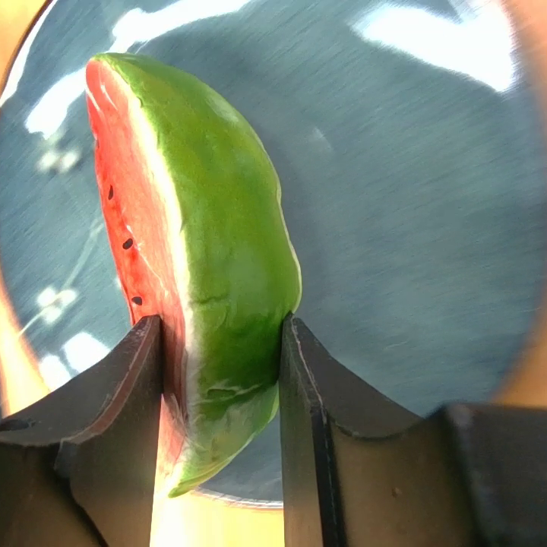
(1) How far is the slice at pixel (206, 251) from where the picture was taken? Roughly is fine.
Solution: The slice at pixel (206, 251) sits about 120 millimeters away.
(2) What's the distance between the plate at pixel (423, 216) and the slice at pixel (206, 251)? Roughly is fine.
Solution: ~78 millimeters
(3) what depth is the plate at pixel (423, 216) at
Roughly is fine.
Solution: Looks like 156 millimeters.
(4) What's the biggest dimension of the slice at pixel (206, 251)? Roughly is fine.
Solution: It measures roughly 112 millimeters.
